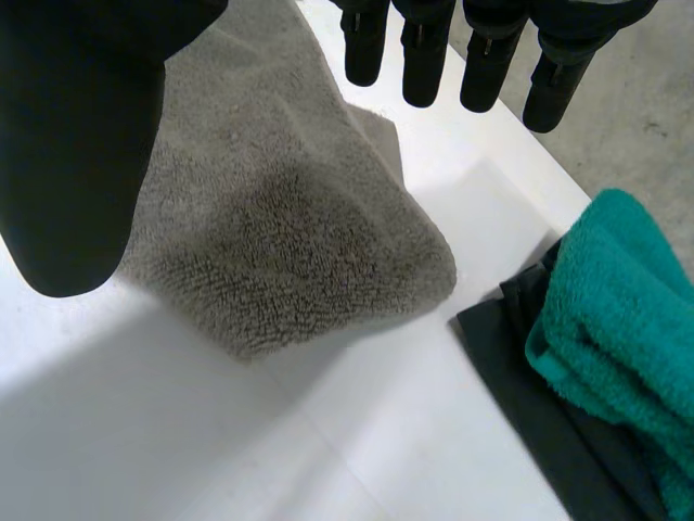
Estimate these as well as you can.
How far is the spot at (573, 114) to the spot at (536, 287)? (Unit: m)
Answer:
~0.378 m
Pick the nearer of the spot at (536, 287) and the spot at (555, 232).
Answer:
the spot at (536, 287)
the dark folded cloth at (543, 413) vs the spot at (614, 197), which is further away
Answer:
the spot at (614, 197)
Checking: how far is the spot at (573, 114) from my camera right now? (Unit: m)
Answer:
~0.539 m
